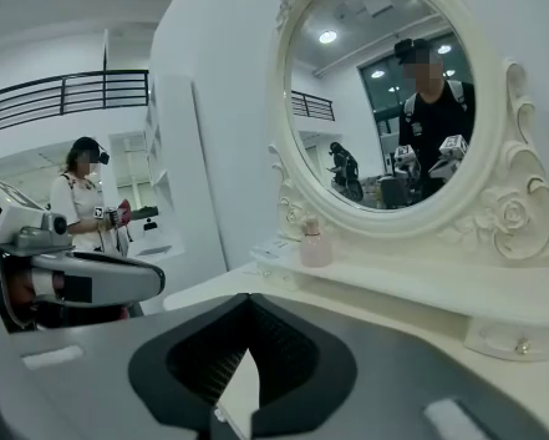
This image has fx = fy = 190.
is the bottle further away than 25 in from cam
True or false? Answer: false
